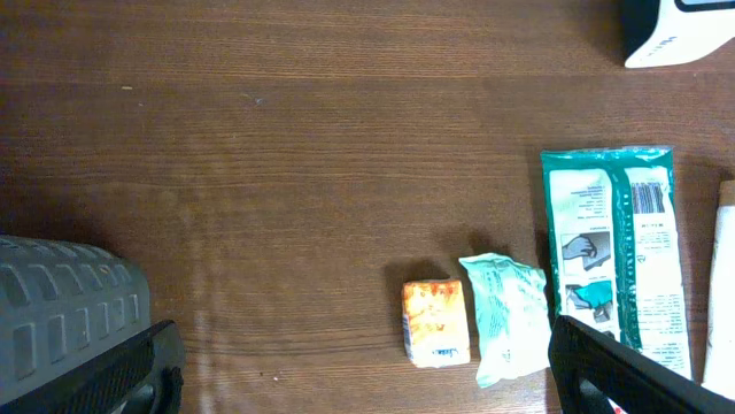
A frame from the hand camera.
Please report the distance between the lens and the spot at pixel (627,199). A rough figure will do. It's 36 cm away.
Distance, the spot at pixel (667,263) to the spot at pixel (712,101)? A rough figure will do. About 19 cm, straight-line.
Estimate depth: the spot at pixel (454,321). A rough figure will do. The camera is 34 cm from the spot at pixel (454,321).
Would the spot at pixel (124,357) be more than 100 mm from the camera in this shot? No
